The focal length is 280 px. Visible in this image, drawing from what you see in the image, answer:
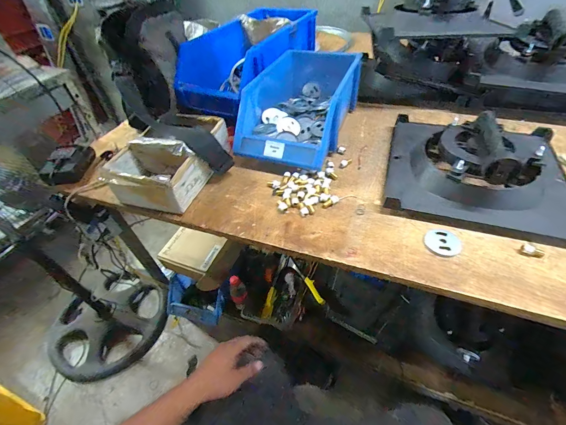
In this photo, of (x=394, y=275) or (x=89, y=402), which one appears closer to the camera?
(x=394, y=275)

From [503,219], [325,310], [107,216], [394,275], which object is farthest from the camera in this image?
[325,310]

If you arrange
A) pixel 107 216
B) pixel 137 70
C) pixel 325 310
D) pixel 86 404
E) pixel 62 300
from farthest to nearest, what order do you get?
pixel 62 300
pixel 86 404
pixel 325 310
pixel 107 216
pixel 137 70

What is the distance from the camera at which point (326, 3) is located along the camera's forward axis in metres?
1.352

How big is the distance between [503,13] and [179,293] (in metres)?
1.413

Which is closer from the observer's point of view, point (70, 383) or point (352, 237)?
point (352, 237)

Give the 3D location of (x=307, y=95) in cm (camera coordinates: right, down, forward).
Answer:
(6.7, -31.7, 75.6)

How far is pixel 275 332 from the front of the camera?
0.948 m

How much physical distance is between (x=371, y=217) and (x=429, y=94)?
1.515 feet

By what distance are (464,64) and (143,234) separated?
4.949ft

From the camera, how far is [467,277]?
0.384 metres

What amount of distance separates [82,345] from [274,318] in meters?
0.864

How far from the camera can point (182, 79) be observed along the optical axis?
0.674 metres

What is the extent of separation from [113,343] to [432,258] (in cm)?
131.9

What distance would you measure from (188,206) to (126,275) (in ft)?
3.358

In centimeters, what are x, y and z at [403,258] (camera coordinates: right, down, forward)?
(18.1, 6.8, 41.4)

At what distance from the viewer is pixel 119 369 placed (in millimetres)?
1103

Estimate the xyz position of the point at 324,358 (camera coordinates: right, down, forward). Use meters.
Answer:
(0.137, 0.476, 0.904)

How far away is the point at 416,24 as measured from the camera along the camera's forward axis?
0.635 meters

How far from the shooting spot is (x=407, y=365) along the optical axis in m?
0.842

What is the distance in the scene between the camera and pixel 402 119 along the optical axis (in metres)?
0.642

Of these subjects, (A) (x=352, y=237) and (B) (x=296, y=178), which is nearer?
(A) (x=352, y=237)

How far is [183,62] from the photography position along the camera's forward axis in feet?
2.180
